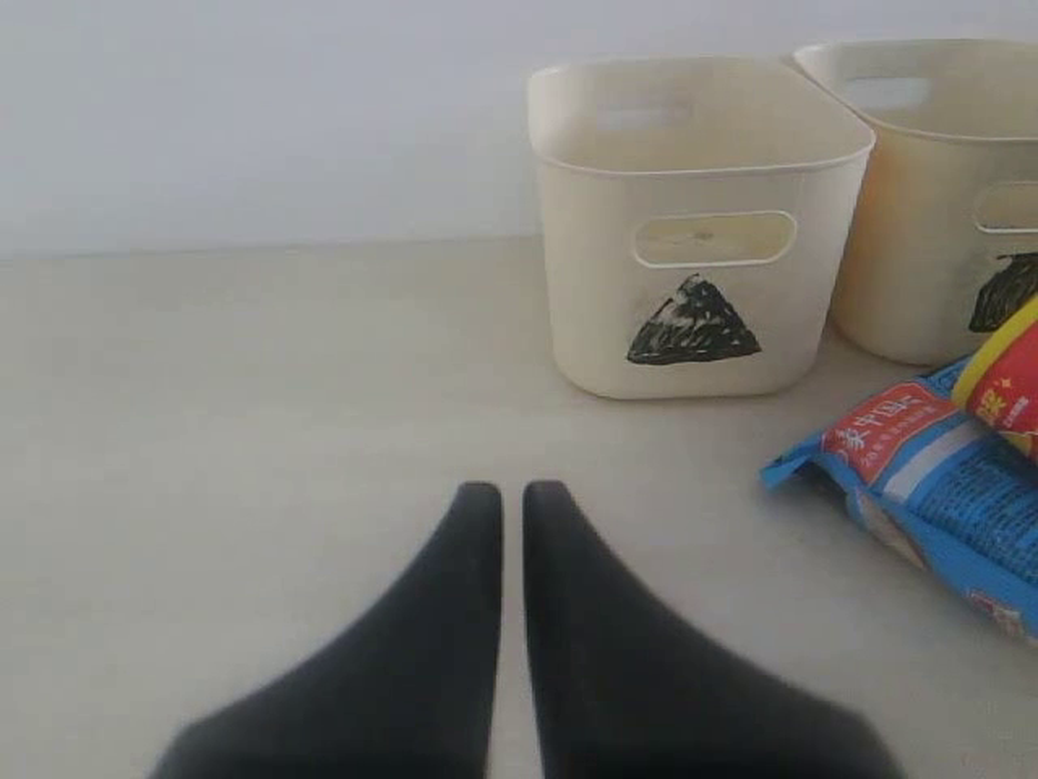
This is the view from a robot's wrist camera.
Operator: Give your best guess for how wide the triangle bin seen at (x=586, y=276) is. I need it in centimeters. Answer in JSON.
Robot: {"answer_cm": 15.6}
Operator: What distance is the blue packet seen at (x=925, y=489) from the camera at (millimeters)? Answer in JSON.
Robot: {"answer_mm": 315}
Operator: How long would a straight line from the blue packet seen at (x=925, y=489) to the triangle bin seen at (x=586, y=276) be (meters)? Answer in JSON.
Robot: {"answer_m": 0.186}
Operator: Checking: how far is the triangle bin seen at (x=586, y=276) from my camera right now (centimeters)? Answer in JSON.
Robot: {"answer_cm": 41.8}
